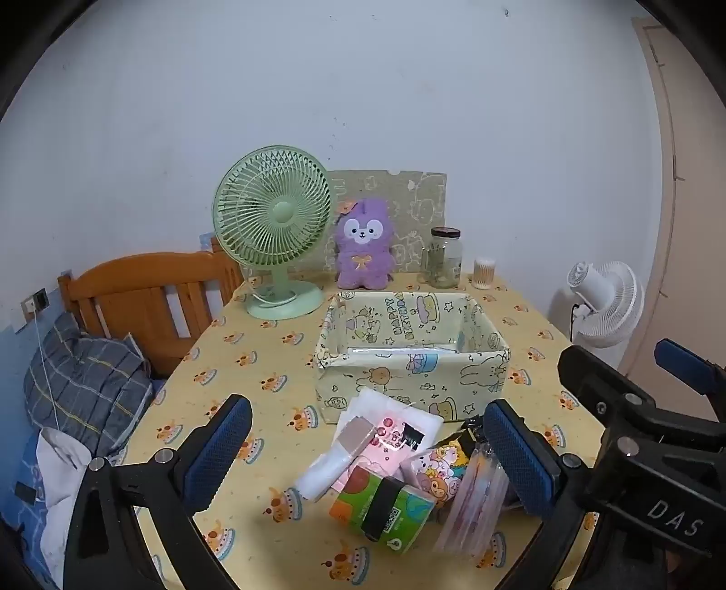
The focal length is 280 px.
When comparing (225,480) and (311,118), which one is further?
(311,118)

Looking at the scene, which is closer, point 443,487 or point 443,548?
point 443,548

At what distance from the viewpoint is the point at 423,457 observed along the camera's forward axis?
21.1 cm

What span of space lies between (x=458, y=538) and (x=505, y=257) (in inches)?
30.35

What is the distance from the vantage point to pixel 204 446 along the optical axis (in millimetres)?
69

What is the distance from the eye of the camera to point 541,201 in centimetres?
66.9

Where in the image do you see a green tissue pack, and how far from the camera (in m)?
[381,508], 0.178 m

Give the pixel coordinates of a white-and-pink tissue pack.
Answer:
[386, 436]

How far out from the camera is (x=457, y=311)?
38.6 centimetres

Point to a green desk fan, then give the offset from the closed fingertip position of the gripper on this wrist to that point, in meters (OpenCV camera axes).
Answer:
(275, 227), offset (-0.144, -0.177, 0.280)

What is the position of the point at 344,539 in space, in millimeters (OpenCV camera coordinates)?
(-18, 186, 178)

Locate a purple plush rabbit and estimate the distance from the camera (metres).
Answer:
(363, 245), 0.619 metres

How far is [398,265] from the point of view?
748mm

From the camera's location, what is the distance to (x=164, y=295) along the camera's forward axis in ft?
2.371

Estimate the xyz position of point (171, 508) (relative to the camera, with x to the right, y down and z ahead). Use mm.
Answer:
(-47, 46, 43)

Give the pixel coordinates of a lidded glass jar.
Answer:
[443, 257]

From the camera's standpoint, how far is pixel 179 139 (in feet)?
1.730

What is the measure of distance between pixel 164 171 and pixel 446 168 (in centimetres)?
79.1

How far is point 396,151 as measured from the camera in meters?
0.610

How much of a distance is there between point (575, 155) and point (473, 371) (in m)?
0.871

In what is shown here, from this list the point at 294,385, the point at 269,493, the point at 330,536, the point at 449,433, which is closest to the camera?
the point at 330,536

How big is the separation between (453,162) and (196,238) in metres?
0.737
